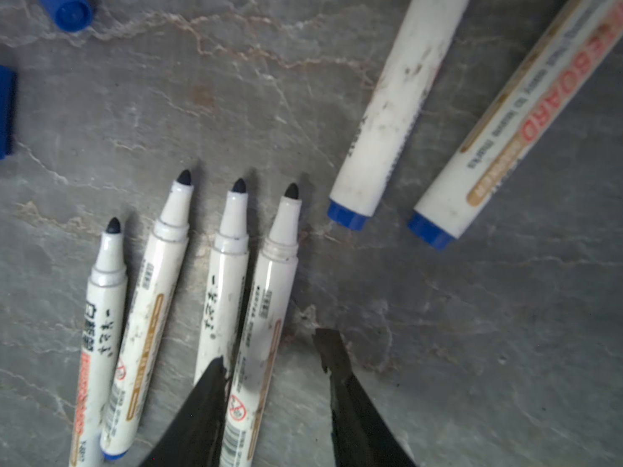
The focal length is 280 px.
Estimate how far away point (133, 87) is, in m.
0.103
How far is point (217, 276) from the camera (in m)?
0.096
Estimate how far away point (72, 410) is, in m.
0.141
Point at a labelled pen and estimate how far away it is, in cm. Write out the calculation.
Position in the image: (228, 248)
Endpoints: (207, 280), (244, 285)
Size in pixels = √((244 − 207)² + (285 − 280)²) = 37 px
True size ≈ 1.3 cm
Distance = focal length × true size / size in pixels = 280 × 1.3 / 37 = 9.8 cm
